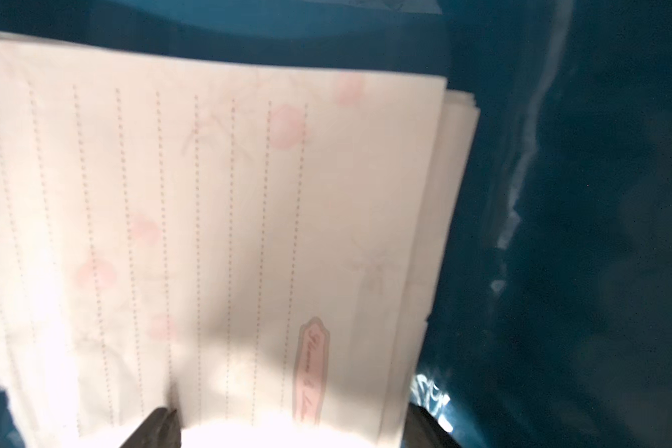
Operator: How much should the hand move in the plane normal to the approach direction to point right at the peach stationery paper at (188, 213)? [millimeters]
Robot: Left 24 mm / up 57 mm.
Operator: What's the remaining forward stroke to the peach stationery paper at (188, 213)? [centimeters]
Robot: About 0.8 cm.
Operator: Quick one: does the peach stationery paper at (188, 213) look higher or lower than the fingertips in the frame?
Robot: Higher.
